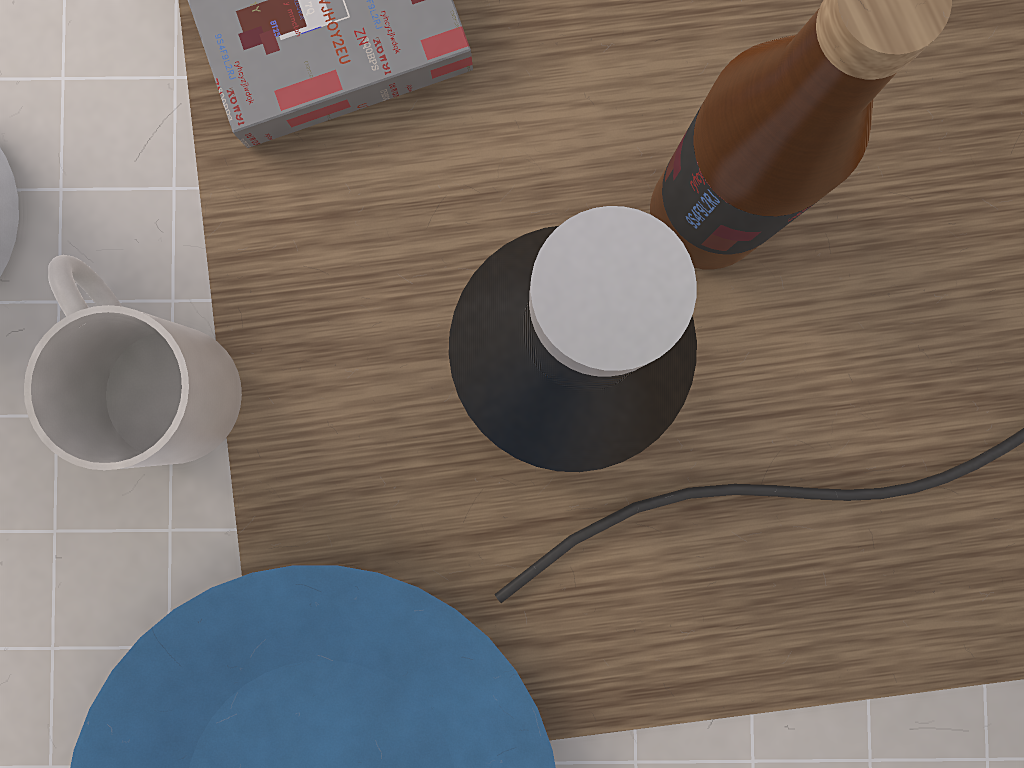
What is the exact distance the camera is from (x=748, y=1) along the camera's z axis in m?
0.477

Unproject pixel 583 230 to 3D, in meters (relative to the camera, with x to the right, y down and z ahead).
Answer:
(0.013, -0.028, 0.166)

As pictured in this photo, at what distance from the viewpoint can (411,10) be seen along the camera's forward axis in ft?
1.478

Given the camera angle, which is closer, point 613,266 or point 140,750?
point 613,266

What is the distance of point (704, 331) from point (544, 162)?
0.392 ft

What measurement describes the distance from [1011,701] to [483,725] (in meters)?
0.264

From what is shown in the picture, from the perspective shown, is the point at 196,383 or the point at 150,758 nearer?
the point at 196,383

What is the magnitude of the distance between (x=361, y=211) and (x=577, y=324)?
0.328 m

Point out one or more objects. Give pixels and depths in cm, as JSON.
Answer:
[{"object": "bottle", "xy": [593, 325], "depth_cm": 16.5}]

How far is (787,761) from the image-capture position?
0.457 metres

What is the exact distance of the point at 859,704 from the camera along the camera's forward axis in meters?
0.458

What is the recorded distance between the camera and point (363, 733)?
453 mm

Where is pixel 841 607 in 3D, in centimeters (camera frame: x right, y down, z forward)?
(16.5, 11.2, 46.0)

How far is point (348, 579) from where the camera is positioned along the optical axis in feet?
1.438

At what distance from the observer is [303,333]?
46.8cm

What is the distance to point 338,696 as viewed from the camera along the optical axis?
45.4cm

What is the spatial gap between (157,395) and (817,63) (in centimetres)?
34.6

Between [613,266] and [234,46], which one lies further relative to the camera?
[234,46]
